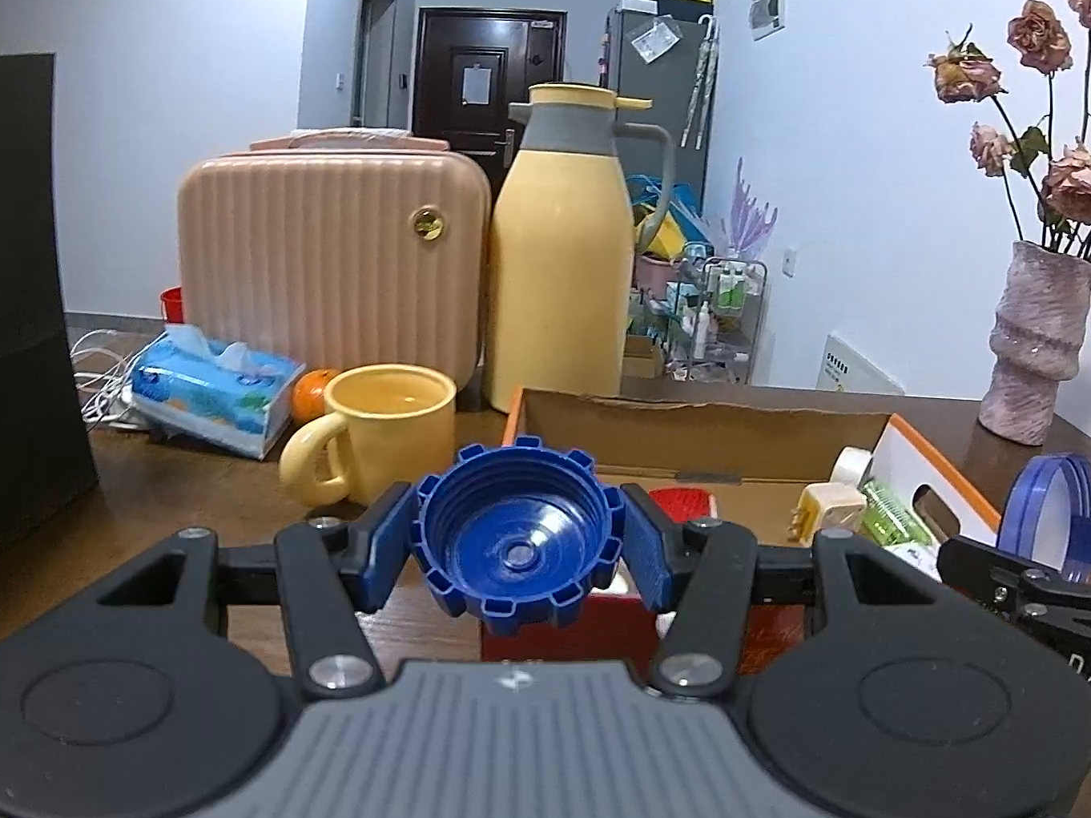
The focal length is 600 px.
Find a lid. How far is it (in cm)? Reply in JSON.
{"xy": [518, 529], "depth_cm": 14.9}
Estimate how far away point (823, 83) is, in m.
1.564
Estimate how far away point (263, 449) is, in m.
0.452
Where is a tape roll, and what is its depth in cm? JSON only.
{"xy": [851, 468], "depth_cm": 42.1}
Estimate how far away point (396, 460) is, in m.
0.399
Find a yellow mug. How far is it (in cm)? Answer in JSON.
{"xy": [384, 429], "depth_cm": 38.7}
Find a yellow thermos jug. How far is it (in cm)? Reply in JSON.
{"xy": [562, 243], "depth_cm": 52.2}
